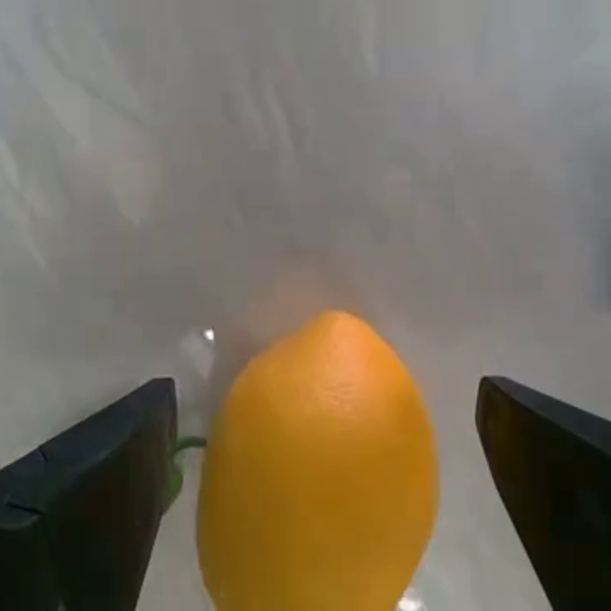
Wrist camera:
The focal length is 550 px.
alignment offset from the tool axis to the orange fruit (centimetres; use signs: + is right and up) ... [-0.4, -1.5]
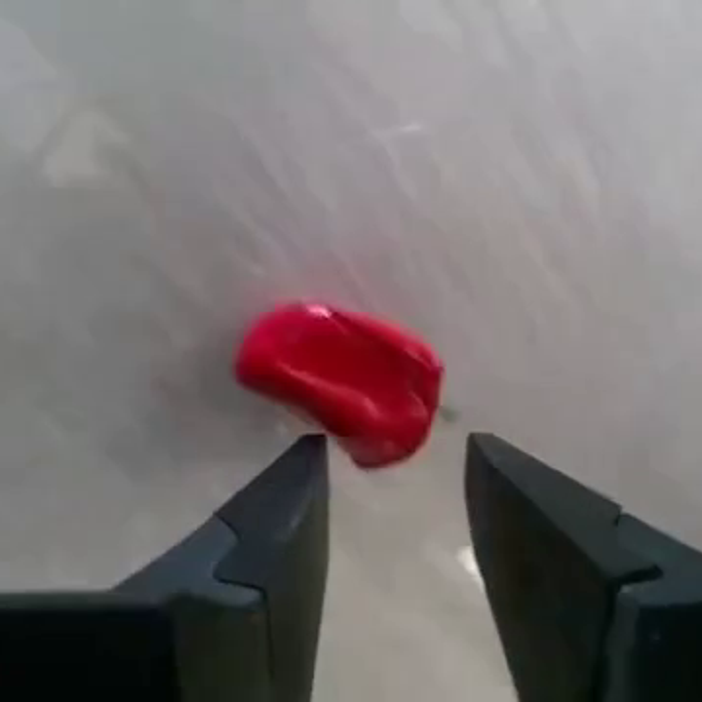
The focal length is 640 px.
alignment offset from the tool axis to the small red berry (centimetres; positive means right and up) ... [-1.2, 1.2]
